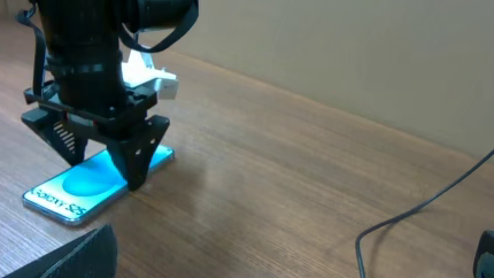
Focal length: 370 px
Is the phone sitting left or right of the fingertips?
Answer: left
how far ahead of the gripper tips is the phone along its axis
Give it in m. Digits only.
Answer: 0.21
